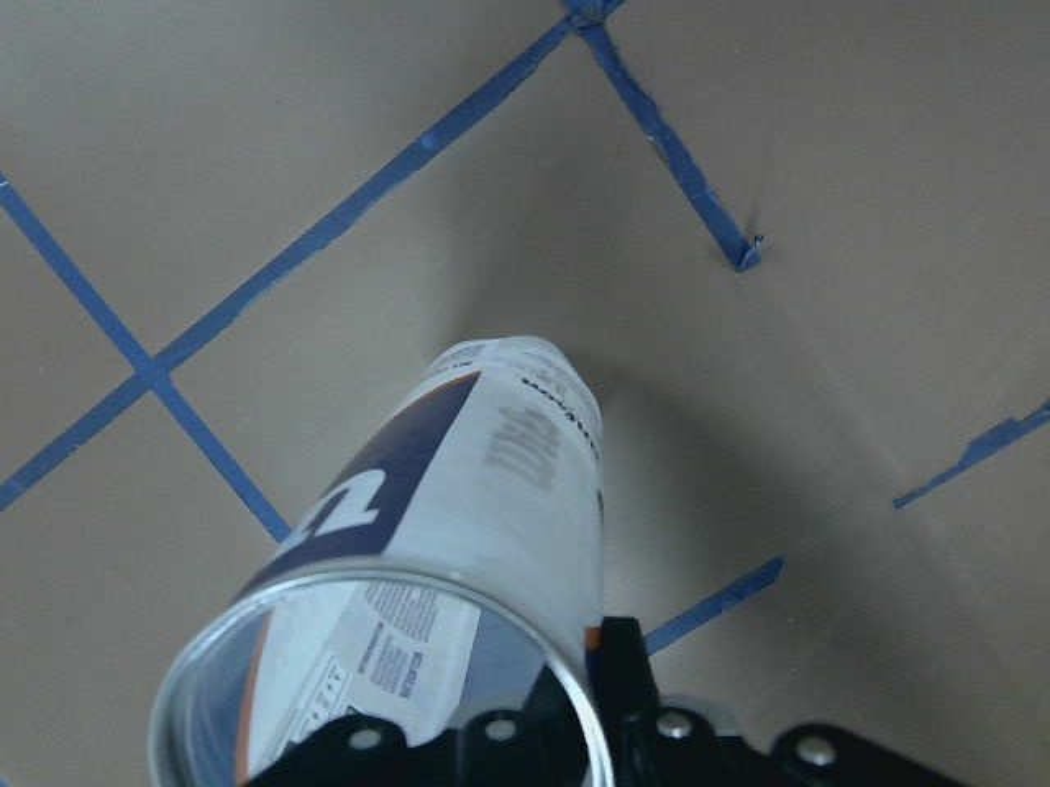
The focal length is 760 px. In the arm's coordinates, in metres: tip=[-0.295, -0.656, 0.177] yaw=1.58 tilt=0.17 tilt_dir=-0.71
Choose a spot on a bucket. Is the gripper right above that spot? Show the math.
Bucket: pixel (450, 507)
Going straight down, the gripper lands at: (603, 431)
Offset right in the image: about -0.028 m
Offset up in the image: about 0.037 m, after correcting for the viewing angle (in raw pixels, the point is below the landing spot)
Image right, in the arm's axes = (cos(yaw), sin(yaw)) = (cos(1.58), sin(1.58)) = (-0.009, 1.000)
Image up, in the arm's axes = (-sin(yaw), cos(yaw)) = (-1.000, -0.009)
Move = offset right * image right + offset up * image up = -0.028 * (-0.009, 1.000) + 0.037 * (-1.000, -0.009) = (-0.037, -0.028) m
Target = tip + move = (-0.295, -0.656) + (-0.037, -0.028) = (-0.332, -0.684) m
Length of the move = sqrt((-0.037)^2 + (-0.028)^2) = 0.046 m
Lined up (within 0.02 m)? 0.046 >= 0.02, so no
